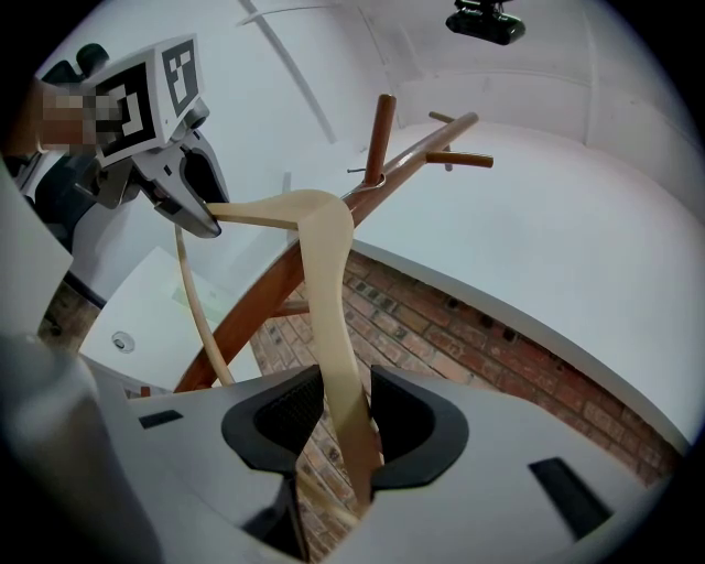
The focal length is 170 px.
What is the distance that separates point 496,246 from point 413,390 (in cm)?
48.2

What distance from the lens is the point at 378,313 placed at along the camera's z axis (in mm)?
563

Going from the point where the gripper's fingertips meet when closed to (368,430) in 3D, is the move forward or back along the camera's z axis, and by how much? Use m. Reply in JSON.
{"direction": "back", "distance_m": 0.021}

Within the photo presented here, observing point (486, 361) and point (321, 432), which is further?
point (321, 432)

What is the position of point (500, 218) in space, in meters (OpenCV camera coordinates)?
(0.452, -0.192, 0.388)

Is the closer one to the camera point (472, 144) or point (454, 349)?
point (454, 349)

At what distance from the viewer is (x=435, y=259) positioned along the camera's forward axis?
16.57 inches

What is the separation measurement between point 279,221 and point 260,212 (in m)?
0.023

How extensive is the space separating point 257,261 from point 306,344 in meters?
0.760

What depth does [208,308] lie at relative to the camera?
592mm

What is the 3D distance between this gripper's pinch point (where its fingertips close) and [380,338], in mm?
435

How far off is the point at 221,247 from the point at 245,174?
477 mm

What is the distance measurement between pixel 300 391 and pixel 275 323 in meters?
0.766

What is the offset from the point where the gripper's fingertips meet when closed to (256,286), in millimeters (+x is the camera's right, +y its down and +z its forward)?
(-79, -48, 31)

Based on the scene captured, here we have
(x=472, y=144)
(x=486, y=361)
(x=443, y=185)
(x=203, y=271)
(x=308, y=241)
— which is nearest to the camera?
(x=308, y=241)

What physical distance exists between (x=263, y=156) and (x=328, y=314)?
121.6 centimetres

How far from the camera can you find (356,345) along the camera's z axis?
531 mm

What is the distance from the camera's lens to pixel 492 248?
359 millimetres

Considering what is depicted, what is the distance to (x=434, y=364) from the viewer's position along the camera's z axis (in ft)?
1.316

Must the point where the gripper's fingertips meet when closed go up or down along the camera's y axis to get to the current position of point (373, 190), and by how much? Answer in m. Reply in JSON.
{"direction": "up", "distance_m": 0.146}

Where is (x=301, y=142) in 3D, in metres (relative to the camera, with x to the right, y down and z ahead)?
(-0.347, -0.957, 0.922)

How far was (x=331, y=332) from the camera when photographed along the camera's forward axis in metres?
0.103

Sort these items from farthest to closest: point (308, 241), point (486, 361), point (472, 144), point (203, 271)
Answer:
point (203, 271)
point (472, 144)
point (486, 361)
point (308, 241)

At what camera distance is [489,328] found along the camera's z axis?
37.8 cm

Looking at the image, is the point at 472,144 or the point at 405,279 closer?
the point at 405,279

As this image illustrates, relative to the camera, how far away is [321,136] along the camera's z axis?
3.184 ft

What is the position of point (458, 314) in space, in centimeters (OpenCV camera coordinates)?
(31.8, 9.8, 44.1)
